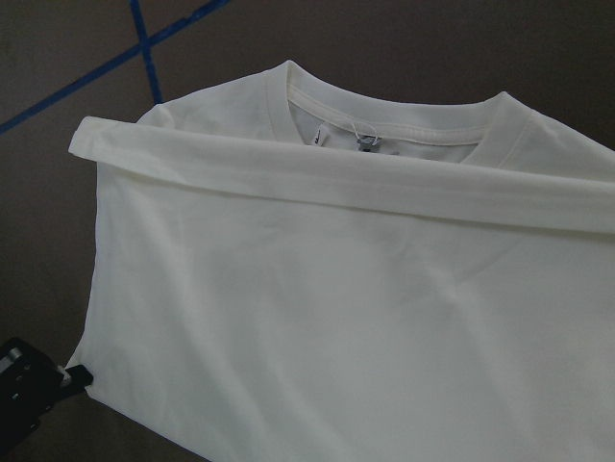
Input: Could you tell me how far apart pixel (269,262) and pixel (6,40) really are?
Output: Going straight from pixel (269,262) to pixel (6,40) covers 16.0 inches.
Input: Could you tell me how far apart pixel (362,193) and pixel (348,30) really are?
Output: Going straight from pixel (362,193) to pixel (348,30) covers 5.1 inches.
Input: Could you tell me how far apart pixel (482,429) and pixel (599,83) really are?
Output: Going straight from pixel (482,429) to pixel (599,83) covers 9.4 inches.
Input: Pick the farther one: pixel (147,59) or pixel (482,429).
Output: From the camera's viewpoint, the farther of pixel (147,59) and pixel (482,429) is pixel (147,59).
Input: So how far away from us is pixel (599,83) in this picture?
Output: In this image, the depth of pixel (599,83) is roughly 11.2 inches.
